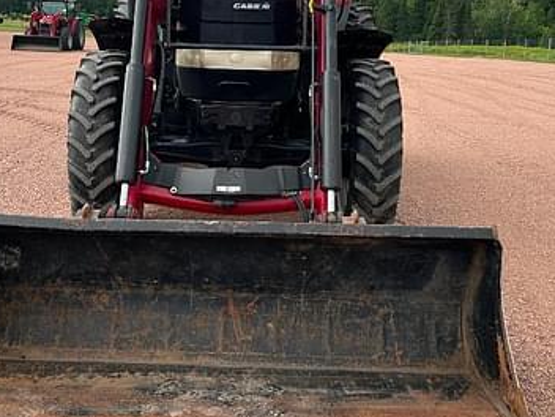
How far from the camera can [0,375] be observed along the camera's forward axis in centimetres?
312

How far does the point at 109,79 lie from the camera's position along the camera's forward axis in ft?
15.1

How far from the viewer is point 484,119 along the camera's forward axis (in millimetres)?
12855

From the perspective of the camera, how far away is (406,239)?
3.27 meters

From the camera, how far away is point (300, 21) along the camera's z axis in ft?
15.6

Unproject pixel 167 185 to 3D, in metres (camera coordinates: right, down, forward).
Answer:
(-0.59, -0.12, 4.49)

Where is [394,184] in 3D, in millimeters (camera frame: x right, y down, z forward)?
(663, -140, 4729)

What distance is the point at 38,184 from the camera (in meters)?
6.61

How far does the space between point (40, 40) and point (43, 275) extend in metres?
26.2

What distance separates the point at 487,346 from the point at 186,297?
1.18 meters

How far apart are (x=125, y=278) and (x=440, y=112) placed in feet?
35.8

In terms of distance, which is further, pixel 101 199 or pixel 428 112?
pixel 428 112

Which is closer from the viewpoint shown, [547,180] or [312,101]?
[312,101]

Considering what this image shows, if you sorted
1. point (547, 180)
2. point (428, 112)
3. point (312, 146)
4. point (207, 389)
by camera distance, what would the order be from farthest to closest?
point (428, 112)
point (547, 180)
point (312, 146)
point (207, 389)

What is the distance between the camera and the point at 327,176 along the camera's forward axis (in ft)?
13.1

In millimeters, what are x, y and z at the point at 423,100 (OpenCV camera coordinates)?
(2783, -2067, 15876)

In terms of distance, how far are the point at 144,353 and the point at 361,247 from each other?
3.11 feet

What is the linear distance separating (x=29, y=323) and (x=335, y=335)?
1211 millimetres

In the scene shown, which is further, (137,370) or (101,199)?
(101,199)

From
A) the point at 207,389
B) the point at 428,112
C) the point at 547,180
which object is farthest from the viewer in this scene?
the point at 428,112

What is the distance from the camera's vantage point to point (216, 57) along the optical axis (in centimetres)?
453

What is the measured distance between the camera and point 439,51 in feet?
195

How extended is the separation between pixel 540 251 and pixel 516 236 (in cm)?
37
